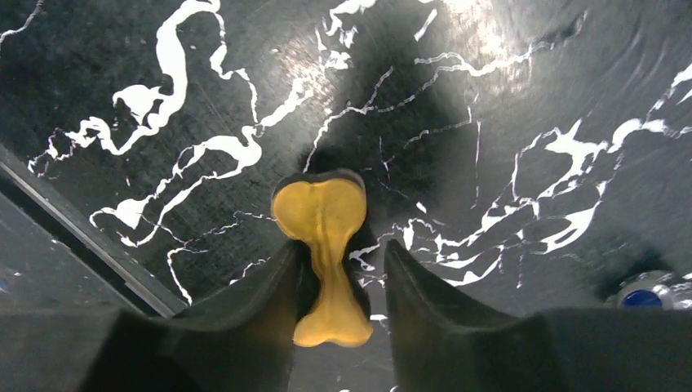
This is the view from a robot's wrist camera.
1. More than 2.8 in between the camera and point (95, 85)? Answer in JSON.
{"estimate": true}
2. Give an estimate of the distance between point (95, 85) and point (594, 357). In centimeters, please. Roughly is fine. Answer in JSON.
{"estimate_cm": 19}
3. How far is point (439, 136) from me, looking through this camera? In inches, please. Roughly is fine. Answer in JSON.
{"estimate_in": 6}
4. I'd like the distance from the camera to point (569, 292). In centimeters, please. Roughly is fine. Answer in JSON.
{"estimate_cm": 17}
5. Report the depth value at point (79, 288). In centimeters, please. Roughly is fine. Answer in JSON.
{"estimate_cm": 22}
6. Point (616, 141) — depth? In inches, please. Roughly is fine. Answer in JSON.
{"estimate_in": 5}
